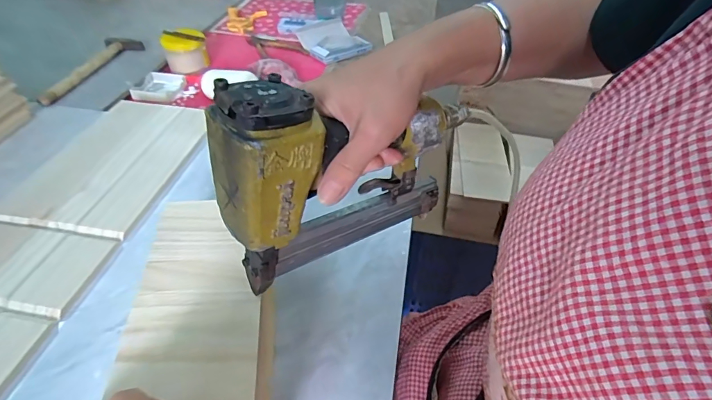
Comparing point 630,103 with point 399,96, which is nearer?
point 630,103

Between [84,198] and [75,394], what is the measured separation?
24.4 cm

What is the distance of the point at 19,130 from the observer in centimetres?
60.1

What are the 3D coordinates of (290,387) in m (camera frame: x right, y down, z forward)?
(-0.055, 0.157, 0.343)

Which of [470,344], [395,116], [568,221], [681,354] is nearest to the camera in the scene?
[681,354]

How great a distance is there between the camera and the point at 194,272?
1.146ft

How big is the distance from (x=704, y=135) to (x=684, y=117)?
0.01 m

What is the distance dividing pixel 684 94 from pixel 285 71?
669 mm

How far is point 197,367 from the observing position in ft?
0.95

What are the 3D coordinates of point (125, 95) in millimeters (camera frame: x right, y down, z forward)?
(-399, -181, 701)

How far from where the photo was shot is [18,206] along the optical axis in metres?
0.48

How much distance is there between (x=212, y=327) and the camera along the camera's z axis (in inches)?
12.38

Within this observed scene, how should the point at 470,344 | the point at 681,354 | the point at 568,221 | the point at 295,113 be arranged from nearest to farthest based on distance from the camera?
the point at 681,354 < the point at 568,221 < the point at 295,113 < the point at 470,344

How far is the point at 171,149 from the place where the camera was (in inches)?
22.54

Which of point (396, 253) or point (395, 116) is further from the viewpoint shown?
point (396, 253)

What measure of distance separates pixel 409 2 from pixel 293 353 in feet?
3.54

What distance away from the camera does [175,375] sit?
0.29 m

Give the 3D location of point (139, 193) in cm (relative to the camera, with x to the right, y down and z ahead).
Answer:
(-27.2, -0.8, 50.9)

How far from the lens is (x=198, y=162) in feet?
1.79

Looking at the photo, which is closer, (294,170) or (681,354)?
(681,354)

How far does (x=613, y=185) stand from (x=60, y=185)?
23.04 inches

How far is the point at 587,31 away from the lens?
0.30 meters

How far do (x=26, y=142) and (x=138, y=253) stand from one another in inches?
12.24
